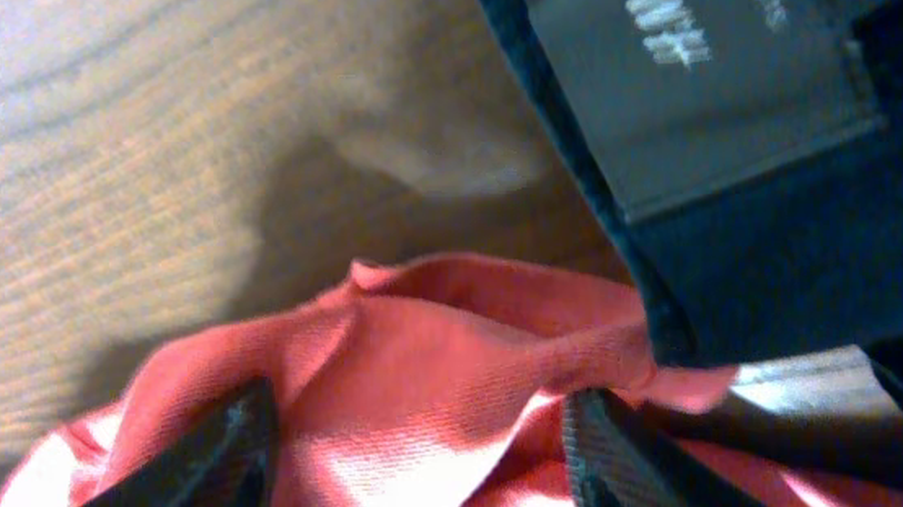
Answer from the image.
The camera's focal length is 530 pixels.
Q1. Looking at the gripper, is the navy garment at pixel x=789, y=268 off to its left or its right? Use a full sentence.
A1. To bring the tool in line with the navy garment at pixel x=789, y=268, nudge it right.

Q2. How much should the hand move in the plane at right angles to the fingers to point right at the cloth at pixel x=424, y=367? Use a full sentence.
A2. To point right at the cloth at pixel x=424, y=367, I need to shift 2 mm to the right and 3 mm up.

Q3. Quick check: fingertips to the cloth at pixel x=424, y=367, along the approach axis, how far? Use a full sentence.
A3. For the fingertips to be even with the cloth at pixel x=424, y=367, the arm must advance 10 mm.

